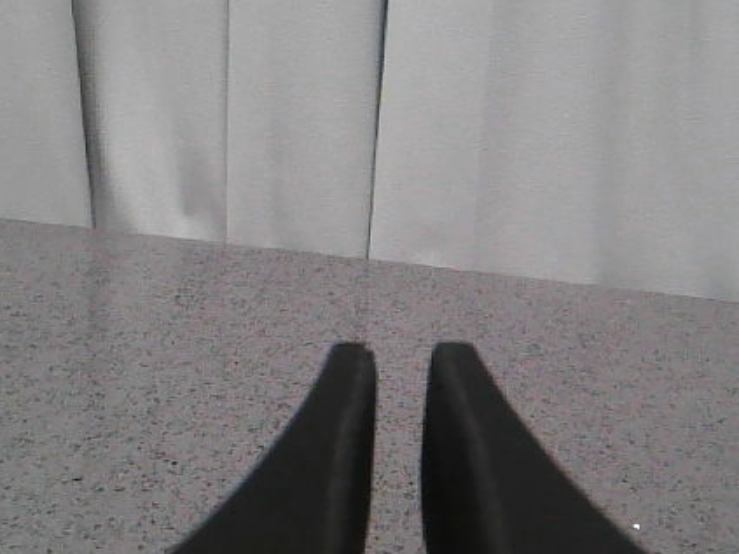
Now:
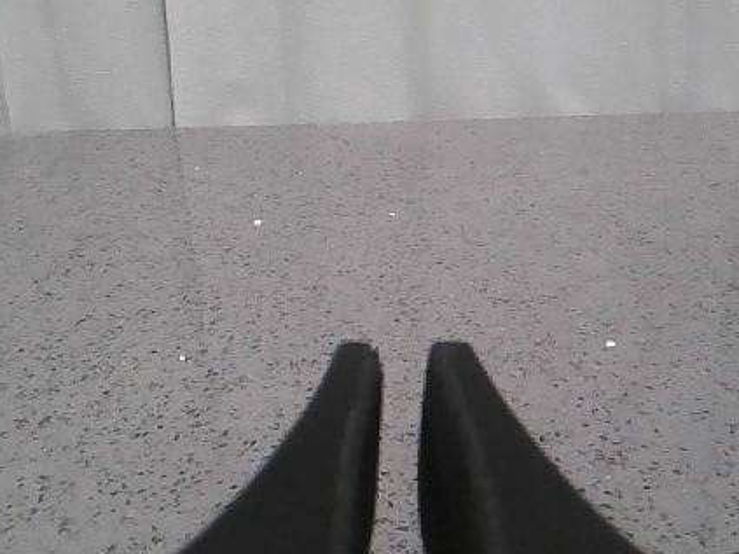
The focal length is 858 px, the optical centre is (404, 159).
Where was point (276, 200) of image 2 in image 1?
hidden
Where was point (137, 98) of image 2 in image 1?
[338, 228]
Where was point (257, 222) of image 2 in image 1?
hidden
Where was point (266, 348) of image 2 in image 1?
hidden
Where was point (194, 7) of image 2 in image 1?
[403, 155]
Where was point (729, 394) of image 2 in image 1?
out of view
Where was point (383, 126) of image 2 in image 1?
[565, 287]
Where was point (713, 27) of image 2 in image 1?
out of view
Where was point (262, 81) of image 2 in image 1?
[455, 228]
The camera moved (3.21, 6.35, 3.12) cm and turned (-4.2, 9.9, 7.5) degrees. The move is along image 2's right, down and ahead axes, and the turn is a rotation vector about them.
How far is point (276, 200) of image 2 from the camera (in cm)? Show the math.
In image 1: hidden, so can't triangulate
Estimated depth ≈ 49.8 cm
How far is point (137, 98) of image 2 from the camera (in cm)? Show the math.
In image 1: (338, 228)
Lens distortion: small
Corrected for the turn = (338, 228) rotated by (4.2, -9.9, -7.5) degrees = (192, 184)
Parallax in y = 184 − 98 = 86 px
Pixels from centre = 184 − 159 = 25 px
Depth = (focal length × move down − pixels from centre × move ahead) ÷ parallax = (858 × 6.35 − 25 × 3.12) ÷ 86 = (5448.3 − 78) ÷ 86 = 5370.3 ÷ 86 = 62.4 cm
